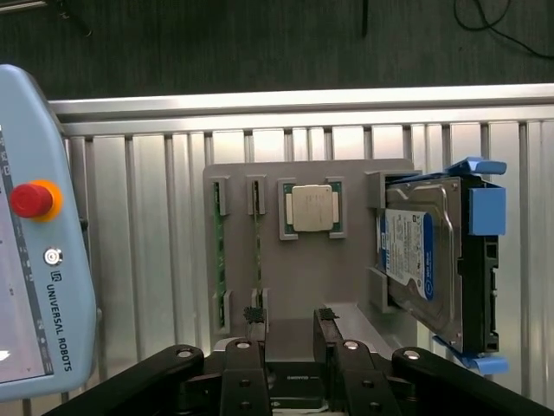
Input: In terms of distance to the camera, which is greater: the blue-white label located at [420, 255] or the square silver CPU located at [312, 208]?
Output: The square silver CPU.
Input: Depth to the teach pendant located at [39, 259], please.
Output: 30 centimetres.
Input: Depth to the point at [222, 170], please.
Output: 33 centimetres.
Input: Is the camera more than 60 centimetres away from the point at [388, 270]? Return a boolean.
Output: False
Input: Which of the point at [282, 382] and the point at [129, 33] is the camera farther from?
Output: The point at [129, 33].
